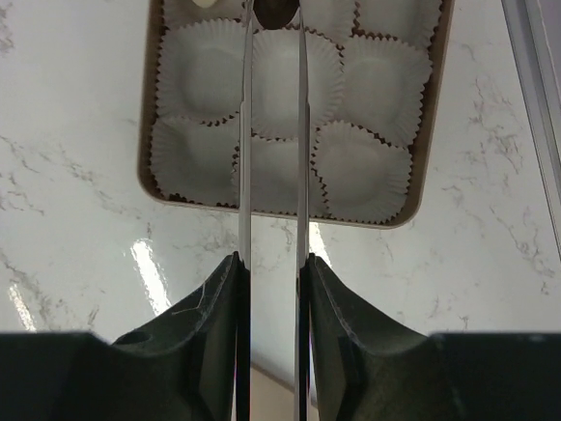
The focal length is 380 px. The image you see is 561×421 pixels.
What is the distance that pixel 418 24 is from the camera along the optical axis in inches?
9.96

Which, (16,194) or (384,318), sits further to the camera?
(16,194)

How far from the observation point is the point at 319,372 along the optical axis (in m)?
0.101

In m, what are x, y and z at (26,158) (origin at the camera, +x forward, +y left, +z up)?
(0.289, 0.197, 0.040)

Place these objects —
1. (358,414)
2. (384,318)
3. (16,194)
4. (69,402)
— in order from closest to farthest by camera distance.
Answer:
1. (69,402)
2. (358,414)
3. (384,318)
4. (16,194)

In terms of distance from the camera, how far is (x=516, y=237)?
0.306 m

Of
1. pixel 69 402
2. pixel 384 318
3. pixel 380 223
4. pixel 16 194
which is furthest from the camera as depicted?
pixel 16 194

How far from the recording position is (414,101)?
0.853 ft

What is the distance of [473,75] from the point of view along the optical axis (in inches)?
11.40

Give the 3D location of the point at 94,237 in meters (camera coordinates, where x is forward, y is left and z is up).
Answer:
(0.298, 0.148, -0.021)

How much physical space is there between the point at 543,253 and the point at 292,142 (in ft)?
0.748

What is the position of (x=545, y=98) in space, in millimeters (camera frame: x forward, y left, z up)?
(299, -211, 90)

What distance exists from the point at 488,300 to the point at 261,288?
0.620 ft

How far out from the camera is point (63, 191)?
0.293 metres

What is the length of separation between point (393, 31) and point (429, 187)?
12.0cm

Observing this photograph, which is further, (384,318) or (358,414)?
(384,318)

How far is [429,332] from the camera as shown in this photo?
314mm

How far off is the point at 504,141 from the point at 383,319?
0.273 m

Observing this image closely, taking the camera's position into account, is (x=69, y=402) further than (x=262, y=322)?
No

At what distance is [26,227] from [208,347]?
29.4 centimetres

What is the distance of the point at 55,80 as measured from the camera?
0.927 feet

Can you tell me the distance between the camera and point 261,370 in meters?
0.310

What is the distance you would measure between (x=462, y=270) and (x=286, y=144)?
0.589 feet
